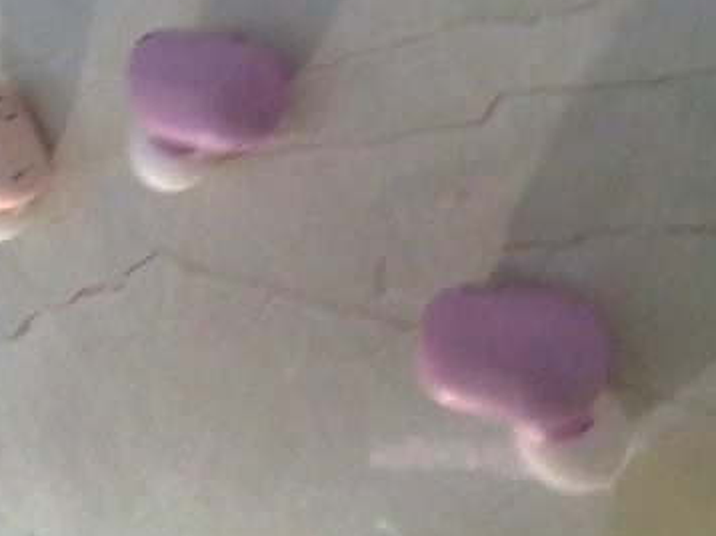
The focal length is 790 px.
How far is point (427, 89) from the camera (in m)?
0.09
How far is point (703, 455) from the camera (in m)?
0.09
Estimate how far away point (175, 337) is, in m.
0.13
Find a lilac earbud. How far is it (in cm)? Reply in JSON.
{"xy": [519, 355], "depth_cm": 8.3}
